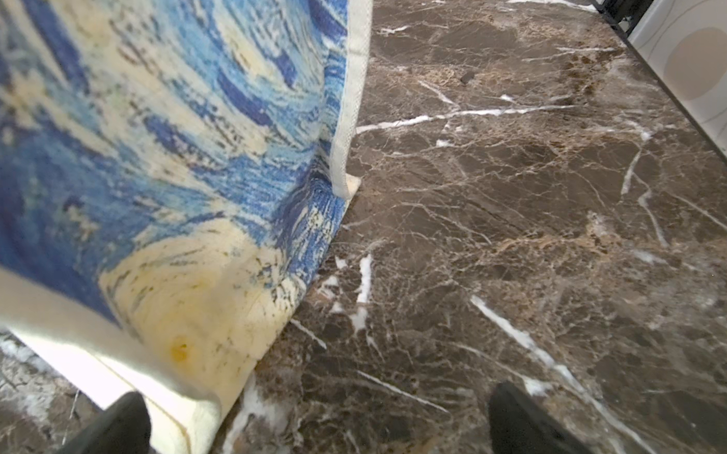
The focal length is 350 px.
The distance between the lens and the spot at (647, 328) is 18.7 centimeters.
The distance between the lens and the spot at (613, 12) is 40.5 centimeters.
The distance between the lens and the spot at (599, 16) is 34.5 centimeters.
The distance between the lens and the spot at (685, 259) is 21.1 centimeters.
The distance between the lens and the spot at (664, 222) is 22.3 centimeters.
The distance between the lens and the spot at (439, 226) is 20.5 centimeters.
